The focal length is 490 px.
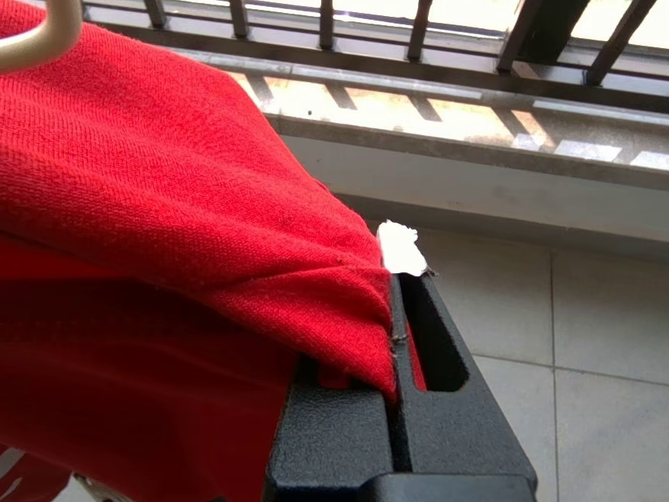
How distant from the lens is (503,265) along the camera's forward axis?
0.970 m

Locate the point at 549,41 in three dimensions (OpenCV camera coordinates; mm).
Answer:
(308, -300, 710)

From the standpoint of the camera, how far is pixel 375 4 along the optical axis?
0.760 meters

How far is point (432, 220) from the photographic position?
0.970 m

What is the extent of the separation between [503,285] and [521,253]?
8.2cm

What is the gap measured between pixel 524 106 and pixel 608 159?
0.482 feet

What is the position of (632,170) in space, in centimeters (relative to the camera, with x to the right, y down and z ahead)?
(44.2, -12.0, 73.8)

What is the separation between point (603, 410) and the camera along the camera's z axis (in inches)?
33.58

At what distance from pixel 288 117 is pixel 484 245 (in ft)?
1.558

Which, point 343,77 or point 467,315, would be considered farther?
point 467,315

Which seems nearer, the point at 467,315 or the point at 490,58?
the point at 490,58

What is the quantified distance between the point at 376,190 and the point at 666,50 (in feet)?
1.606

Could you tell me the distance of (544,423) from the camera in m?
0.841

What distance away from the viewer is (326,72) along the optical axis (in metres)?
0.786

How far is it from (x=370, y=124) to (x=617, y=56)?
34.7 centimetres

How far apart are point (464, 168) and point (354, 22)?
0.946 ft

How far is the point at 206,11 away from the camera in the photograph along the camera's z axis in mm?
768

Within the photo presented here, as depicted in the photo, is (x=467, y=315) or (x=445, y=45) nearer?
(x=445, y=45)

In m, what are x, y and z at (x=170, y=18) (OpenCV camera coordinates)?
(-0.254, -0.360, 0.759)

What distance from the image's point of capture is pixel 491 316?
0.924 m

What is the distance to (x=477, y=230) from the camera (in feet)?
3.215
